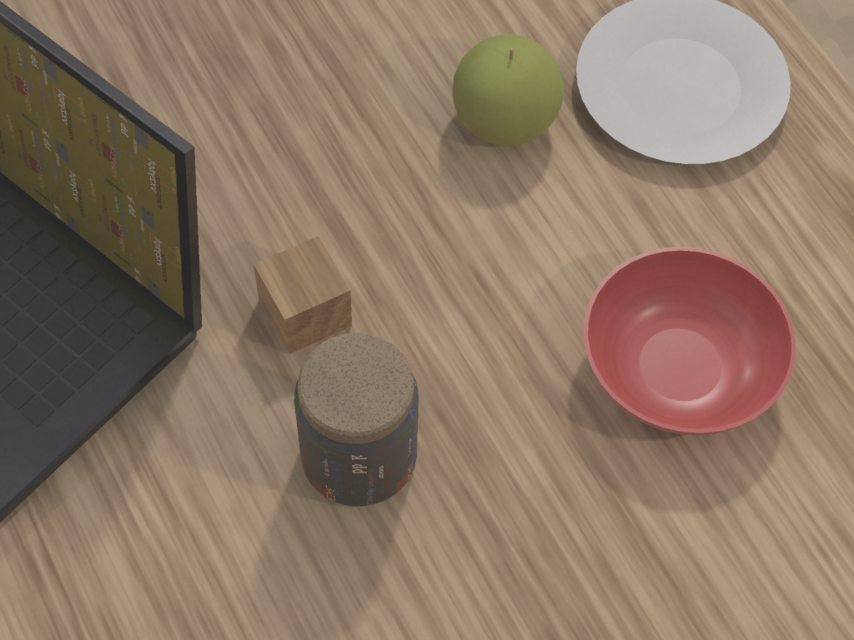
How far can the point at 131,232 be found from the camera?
3.622ft

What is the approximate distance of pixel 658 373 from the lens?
1.138 metres

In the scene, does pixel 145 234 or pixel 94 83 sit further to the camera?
pixel 145 234

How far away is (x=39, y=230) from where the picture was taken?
3.862 ft

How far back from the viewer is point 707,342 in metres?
1.152

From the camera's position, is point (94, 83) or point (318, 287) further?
point (318, 287)

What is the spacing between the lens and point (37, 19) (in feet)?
4.232

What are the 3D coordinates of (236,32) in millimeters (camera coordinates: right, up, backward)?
(-151, 229, -1287)

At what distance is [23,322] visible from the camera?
113.9cm

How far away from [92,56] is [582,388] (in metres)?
0.471

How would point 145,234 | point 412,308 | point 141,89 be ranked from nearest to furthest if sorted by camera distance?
point 145,234
point 412,308
point 141,89

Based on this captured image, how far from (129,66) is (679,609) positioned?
0.594 meters

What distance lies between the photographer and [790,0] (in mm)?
2325

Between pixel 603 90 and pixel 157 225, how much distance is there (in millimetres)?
381

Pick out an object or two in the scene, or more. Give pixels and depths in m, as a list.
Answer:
- plate [683,79]: 1.267 m
- bowl [689,341]: 1.152 m

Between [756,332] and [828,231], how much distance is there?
0.119 metres

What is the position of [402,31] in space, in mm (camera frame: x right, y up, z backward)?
(-20, 230, -1291)

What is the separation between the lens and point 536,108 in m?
1.184
